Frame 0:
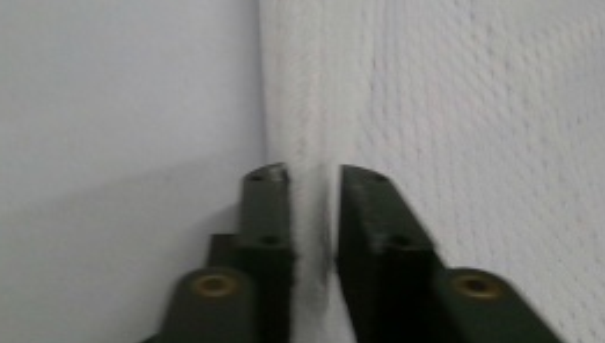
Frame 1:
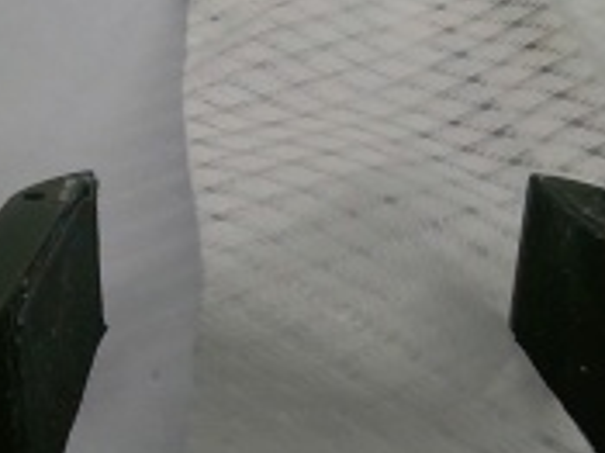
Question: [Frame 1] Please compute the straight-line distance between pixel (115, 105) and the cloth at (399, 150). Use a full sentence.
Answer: The straight-line distance between pixel (115, 105) and the cloth at (399, 150) is 6.1 cm.

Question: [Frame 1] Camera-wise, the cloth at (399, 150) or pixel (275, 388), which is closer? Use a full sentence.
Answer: The nearer to the camera, of the cloth at (399, 150) and pixel (275, 388), is pixel (275, 388).

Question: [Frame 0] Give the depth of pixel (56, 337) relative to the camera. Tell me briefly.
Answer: The z-distance from the camera to pixel (56, 337) is 11.0 cm.

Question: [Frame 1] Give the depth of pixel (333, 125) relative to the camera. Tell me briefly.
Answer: The scene depth at pixel (333, 125) is 16.1 cm.

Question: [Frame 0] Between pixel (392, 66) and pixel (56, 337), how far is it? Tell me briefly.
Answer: The distance of pixel (56, 337) from pixel (392, 66) is about 13.3 cm.

